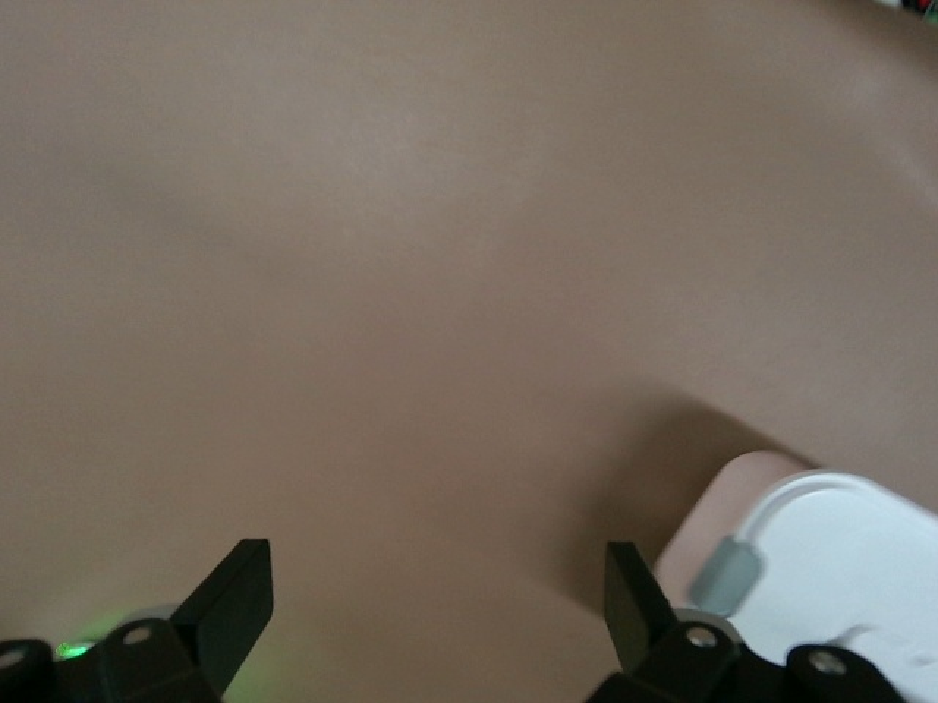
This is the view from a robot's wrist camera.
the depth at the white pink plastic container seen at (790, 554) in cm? Around 43.3 centimeters.
